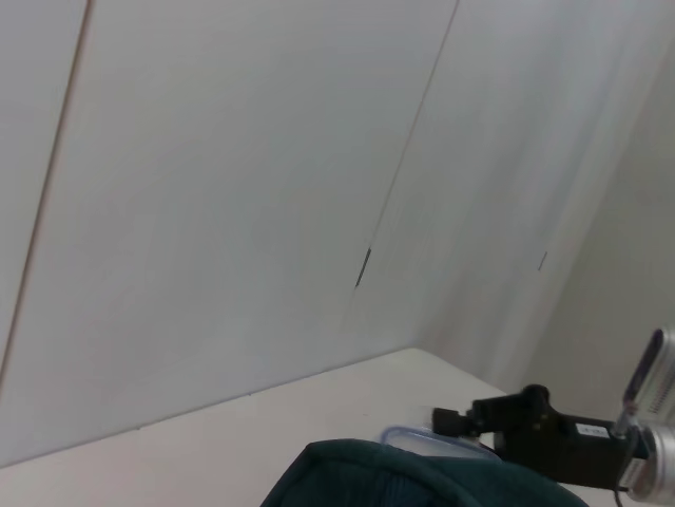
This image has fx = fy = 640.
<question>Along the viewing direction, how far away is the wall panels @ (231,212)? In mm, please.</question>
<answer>The camera is 455 mm from the wall panels @ (231,212).</answer>
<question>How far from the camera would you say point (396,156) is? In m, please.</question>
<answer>About 0.615 m from the camera.</answer>
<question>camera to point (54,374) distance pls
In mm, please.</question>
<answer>Roughly 388 mm from the viewpoint.</answer>
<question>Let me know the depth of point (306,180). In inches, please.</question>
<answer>Depth: 20.2 in.</answer>
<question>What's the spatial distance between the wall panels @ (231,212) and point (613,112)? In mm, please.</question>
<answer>1022 mm or so.</answer>
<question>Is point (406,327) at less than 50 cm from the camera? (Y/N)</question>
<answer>N.</answer>
